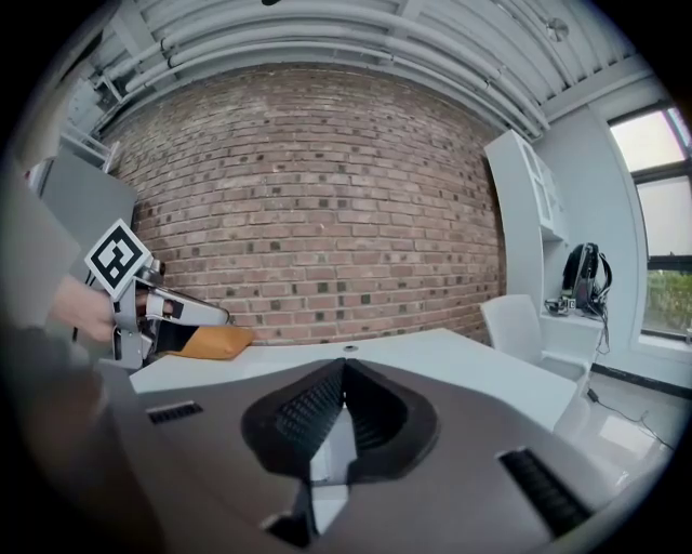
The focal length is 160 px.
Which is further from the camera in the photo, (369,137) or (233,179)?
(369,137)

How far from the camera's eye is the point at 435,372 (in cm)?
39.2

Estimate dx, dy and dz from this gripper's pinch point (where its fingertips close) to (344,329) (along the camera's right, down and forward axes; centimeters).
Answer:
(-0.9, 16.6, 56.5)

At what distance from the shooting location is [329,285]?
65.5 centimetres

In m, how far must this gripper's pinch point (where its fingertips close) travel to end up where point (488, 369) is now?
0.522

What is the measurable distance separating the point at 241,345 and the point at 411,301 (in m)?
0.726

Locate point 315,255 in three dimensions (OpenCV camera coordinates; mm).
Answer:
(-132, -88, 641)

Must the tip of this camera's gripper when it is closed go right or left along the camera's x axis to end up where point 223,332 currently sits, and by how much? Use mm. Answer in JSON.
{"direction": "left", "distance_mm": 412}

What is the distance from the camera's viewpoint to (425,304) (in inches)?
29.37

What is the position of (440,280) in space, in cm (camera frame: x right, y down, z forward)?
(46.8, 1.5, 76.1)

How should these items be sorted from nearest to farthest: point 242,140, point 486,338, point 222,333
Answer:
point 222,333 < point 242,140 < point 486,338

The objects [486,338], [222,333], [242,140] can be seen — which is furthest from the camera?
[486,338]

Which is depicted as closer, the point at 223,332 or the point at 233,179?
the point at 223,332

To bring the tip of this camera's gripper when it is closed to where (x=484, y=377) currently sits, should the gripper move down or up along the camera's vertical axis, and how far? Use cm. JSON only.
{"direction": "down", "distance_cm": 21.4}

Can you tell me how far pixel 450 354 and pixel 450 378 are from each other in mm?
146

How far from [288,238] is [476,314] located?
1.104 meters

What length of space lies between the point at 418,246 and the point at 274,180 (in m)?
0.715

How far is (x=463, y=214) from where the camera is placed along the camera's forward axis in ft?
2.587

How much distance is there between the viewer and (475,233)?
810 millimetres

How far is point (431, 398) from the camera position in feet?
0.182

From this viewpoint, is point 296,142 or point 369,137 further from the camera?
point 369,137

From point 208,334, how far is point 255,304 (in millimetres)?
213

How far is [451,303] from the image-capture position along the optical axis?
78.1 cm

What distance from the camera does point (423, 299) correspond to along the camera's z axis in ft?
2.436

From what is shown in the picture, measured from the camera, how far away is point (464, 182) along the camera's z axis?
793mm

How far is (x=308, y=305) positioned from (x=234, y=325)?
1.085 feet

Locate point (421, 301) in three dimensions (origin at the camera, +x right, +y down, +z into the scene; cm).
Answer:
(35.0, 11.3, 74.1)
